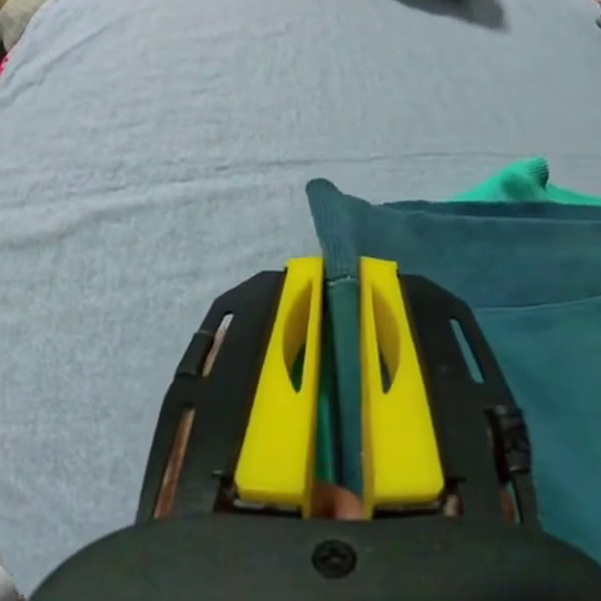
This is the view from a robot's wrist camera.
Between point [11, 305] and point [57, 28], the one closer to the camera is point [11, 305].
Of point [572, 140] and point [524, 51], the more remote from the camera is point [524, 51].
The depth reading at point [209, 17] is 10 inches.
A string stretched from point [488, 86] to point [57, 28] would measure 16 inches.
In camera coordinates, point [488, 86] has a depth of 10 inches.
